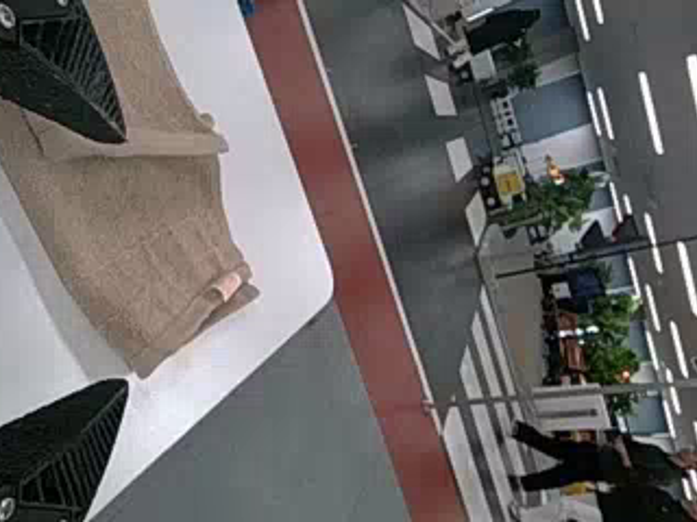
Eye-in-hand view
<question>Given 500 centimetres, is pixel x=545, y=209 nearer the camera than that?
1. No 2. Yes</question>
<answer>1</answer>
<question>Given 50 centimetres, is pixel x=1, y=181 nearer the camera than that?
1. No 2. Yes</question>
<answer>2</answer>
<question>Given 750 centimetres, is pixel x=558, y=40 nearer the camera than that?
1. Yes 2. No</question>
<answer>2</answer>
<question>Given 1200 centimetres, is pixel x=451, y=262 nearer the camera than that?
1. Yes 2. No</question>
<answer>1</answer>
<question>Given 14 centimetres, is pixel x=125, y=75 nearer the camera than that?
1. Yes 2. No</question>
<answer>2</answer>
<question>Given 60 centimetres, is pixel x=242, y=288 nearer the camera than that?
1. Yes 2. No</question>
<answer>1</answer>
